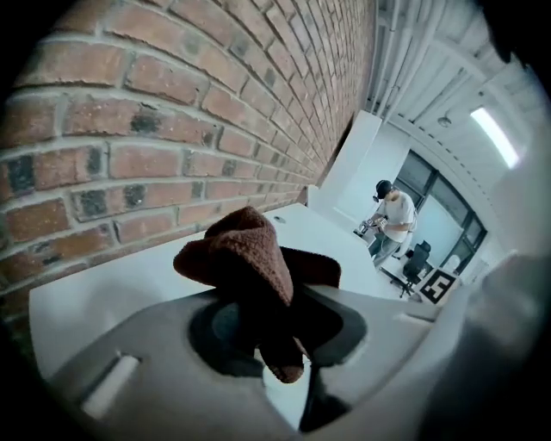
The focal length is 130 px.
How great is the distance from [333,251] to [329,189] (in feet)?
3.376

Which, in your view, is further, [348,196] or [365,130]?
[348,196]

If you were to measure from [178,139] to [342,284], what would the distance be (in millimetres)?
537

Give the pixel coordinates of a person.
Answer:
(393,215)

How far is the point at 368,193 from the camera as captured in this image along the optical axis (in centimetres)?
207.5

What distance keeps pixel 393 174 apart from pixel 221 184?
2921 millimetres

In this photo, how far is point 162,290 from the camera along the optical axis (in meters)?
0.154

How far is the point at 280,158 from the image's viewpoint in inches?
18.34

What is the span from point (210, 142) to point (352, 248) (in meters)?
0.779

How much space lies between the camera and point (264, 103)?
0.822 feet

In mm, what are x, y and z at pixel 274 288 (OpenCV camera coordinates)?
(-1, 48, 79)

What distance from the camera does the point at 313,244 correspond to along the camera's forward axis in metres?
0.518

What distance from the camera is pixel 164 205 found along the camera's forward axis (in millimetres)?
199

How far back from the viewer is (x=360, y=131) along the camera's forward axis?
1104mm

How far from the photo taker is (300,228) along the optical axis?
594mm

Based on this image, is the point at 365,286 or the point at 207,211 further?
the point at 365,286

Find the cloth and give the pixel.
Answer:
(250,257)

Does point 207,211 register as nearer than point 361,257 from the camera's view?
Yes

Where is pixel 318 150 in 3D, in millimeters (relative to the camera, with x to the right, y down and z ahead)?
(301, -460, 814)
